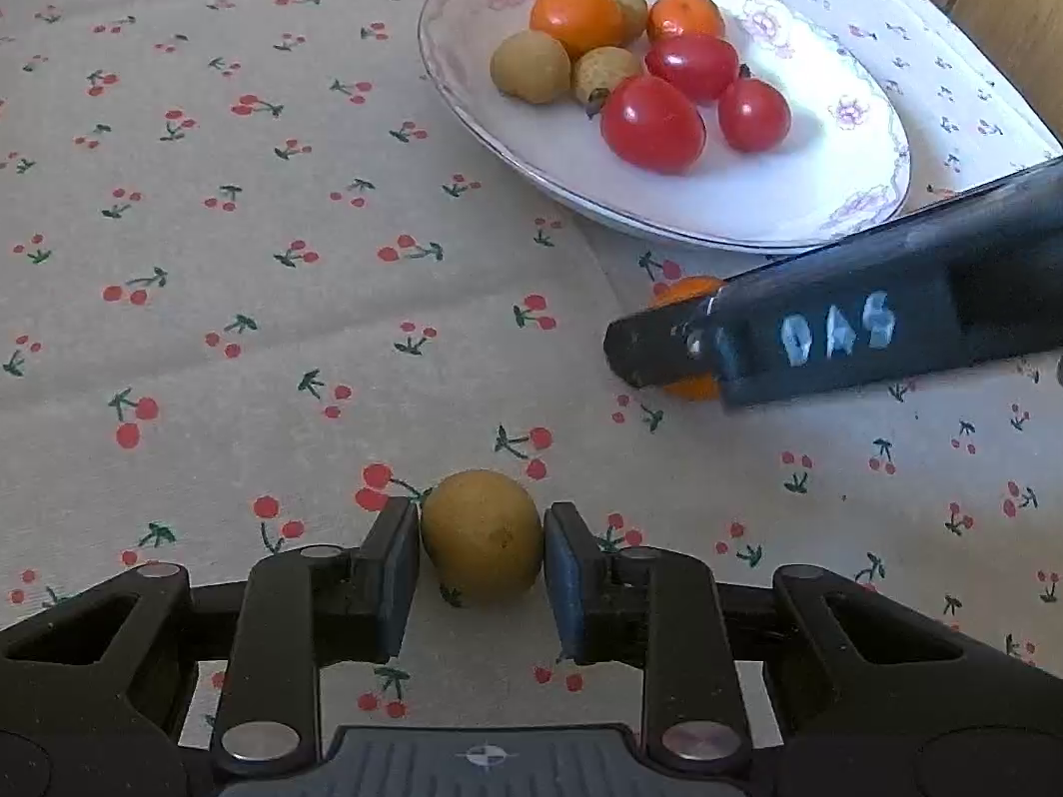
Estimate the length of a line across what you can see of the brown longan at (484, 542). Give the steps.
True size ≈ 2.8 cm
Endpoints: (464, 470), (502, 602)
Size in pixels = sqrt((502 - 464)^2 + (602 - 470)^2) = 137 px
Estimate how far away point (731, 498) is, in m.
0.19
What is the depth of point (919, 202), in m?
0.27
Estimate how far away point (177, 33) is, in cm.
27.0
